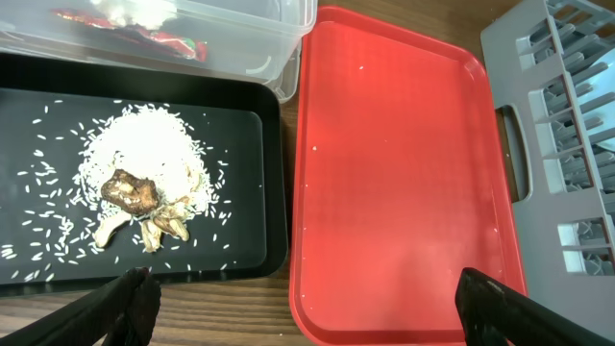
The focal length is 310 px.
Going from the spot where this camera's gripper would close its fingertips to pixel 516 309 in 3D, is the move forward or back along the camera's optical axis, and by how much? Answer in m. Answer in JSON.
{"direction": "back", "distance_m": 0.027}

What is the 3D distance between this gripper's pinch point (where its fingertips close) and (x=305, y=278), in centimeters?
22.4

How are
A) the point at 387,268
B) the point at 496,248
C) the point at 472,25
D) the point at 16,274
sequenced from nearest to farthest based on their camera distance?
1. the point at 16,274
2. the point at 387,268
3. the point at 496,248
4. the point at 472,25

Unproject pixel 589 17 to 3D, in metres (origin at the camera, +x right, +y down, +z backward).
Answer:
(0.449, -0.250, -0.494)

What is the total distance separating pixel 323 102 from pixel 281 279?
8.18 inches

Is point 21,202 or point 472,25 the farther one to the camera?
point 472,25

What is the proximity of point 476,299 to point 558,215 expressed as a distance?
0.389m

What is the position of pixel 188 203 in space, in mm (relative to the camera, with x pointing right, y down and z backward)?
(-110, 27, -288)

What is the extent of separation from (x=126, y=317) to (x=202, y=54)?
28.6cm

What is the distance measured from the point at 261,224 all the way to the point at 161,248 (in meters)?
0.092

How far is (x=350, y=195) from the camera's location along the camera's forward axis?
0.351 metres

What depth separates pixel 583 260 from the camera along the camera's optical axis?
1.143 feet

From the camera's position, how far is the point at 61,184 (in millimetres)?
263

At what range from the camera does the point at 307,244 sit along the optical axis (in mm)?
319

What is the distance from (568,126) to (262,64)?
0.389m

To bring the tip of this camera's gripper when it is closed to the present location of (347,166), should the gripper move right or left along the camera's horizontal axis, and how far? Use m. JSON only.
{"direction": "right", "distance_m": 0.046}

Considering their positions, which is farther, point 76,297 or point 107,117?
point 107,117

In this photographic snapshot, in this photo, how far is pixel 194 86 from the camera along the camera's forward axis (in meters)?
0.301

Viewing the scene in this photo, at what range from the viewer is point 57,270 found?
245 millimetres

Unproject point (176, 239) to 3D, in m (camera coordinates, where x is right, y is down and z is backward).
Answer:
(-0.119, 0.059, -0.280)

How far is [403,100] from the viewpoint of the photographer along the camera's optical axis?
0.420 m

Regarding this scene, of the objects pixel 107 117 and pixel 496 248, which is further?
pixel 496 248

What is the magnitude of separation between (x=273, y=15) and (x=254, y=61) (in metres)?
0.109

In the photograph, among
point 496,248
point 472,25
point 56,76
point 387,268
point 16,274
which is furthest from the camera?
point 472,25

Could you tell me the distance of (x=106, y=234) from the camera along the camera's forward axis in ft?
0.849

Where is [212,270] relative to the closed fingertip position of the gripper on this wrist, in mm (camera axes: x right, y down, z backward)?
(-86, 54, -187)

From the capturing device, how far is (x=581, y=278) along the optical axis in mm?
342
